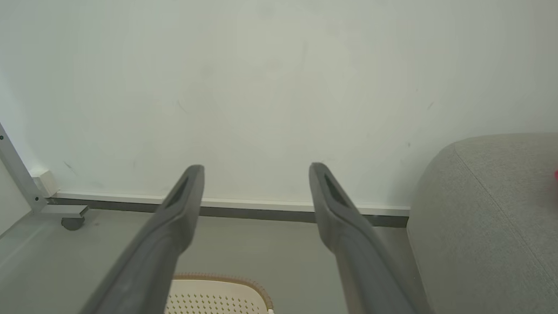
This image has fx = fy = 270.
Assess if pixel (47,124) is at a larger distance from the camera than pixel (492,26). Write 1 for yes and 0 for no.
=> 1
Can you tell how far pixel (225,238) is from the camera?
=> around 726 millimetres
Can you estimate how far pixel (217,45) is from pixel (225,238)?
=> around 496 millimetres
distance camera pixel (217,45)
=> around 569 millimetres
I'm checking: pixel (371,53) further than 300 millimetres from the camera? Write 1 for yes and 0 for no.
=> 1
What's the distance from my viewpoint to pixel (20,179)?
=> around 715 millimetres
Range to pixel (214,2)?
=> around 533 millimetres
